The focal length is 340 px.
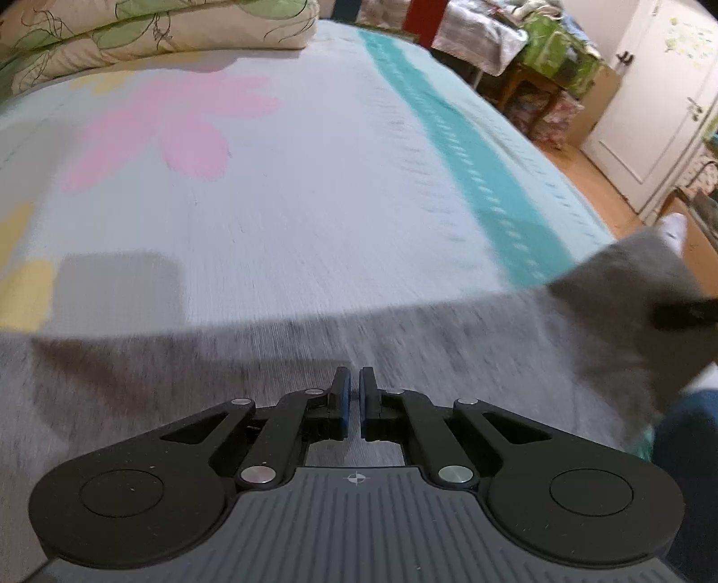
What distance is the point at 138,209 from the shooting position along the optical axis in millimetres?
183

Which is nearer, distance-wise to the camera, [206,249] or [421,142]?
[206,249]

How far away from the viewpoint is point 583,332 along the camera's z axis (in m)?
0.21

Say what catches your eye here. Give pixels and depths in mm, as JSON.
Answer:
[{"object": "pastel floral bed", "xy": [314, 180], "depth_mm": 241}]

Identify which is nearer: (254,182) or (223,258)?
(223,258)

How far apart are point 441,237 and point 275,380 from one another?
0.16 m

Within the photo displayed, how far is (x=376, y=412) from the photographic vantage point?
10.1 centimetres

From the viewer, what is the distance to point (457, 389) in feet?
0.55

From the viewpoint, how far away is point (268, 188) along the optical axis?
223 mm

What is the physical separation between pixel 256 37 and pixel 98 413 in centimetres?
56.7

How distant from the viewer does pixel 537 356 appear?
19.6 cm

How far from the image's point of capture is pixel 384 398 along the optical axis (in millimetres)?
107

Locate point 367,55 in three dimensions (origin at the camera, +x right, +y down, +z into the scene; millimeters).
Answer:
(17, -498, 519)

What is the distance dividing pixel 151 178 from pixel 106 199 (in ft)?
0.13

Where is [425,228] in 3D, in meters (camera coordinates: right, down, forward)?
(0.049, -0.061, 0.240)

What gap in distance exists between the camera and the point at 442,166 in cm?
30.7

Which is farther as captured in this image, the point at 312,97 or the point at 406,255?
the point at 312,97

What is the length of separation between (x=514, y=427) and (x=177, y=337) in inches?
5.72
